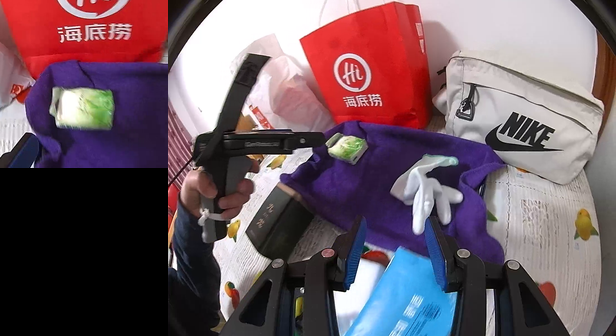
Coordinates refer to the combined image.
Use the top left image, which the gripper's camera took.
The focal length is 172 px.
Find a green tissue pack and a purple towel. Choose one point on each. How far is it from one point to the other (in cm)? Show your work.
Green tissue pack: at (82, 111), depth ≈ 22.0 cm
Purple towel: at (125, 157), depth ≈ 21.3 cm
Difference across the image ≈ 8.2 cm
Depth difference = 22.0 − 21.3 = 0.7 cm
Straight-line distance = √(difference across the image² + depth difference²) = √(8.2² + 0.7²) = 8.2 cm
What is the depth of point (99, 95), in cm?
23.5
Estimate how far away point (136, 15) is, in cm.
20.2
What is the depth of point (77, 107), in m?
0.222
